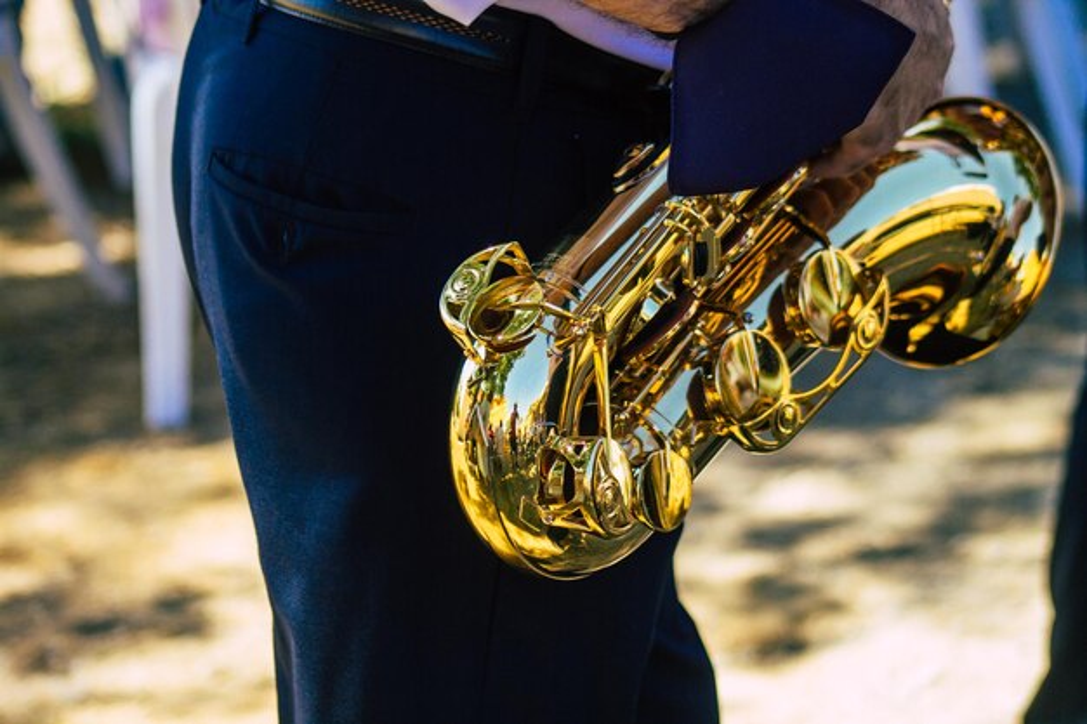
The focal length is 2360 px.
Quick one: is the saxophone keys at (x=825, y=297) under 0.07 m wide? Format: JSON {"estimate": true}
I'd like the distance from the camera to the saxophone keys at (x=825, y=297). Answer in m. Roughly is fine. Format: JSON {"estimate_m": 1.3}
